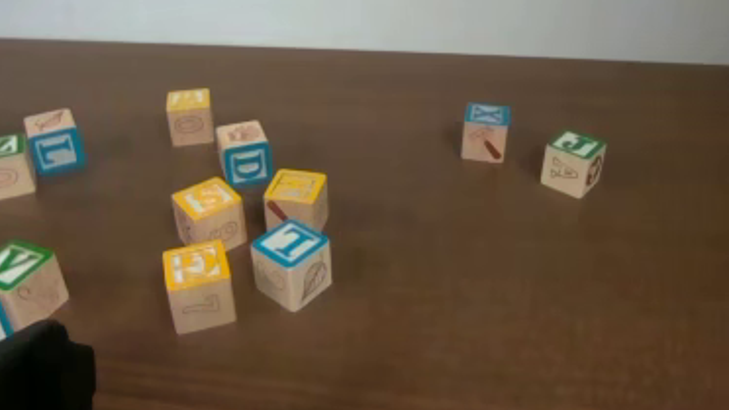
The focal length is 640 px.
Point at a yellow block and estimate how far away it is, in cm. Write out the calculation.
Location: (196, 265)
Endpoints: (165, 271), (226, 259)
Size in pixels = √((226 - 165)² + (271 - 259)²) = 62 px
True size ≈ 3.0 cm
Depth = focal length · true size / size in pixels = 640 · 3.0 / 62 = 31.0 cm
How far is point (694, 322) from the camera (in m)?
0.329
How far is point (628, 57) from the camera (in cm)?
62.0
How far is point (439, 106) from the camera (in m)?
0.533
